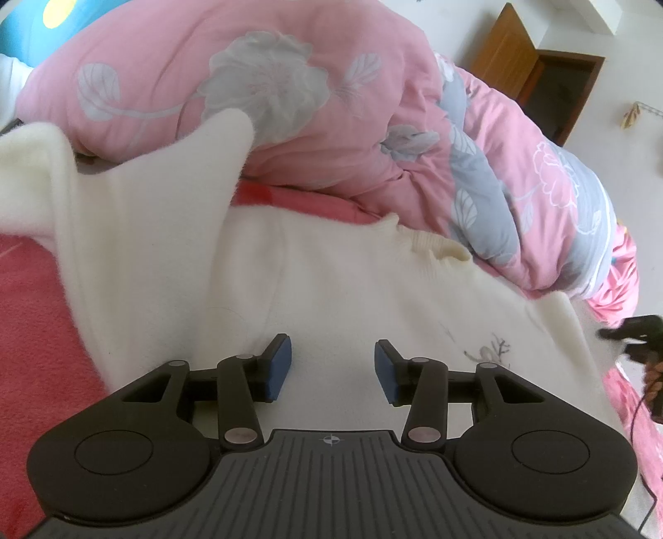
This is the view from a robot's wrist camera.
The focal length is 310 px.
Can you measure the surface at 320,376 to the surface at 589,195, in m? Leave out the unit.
0.558
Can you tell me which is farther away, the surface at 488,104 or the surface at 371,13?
surface at 488,104
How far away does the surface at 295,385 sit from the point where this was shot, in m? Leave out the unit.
0.142
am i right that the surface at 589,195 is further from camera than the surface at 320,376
yep
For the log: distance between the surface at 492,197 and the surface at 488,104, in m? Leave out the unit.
0.156
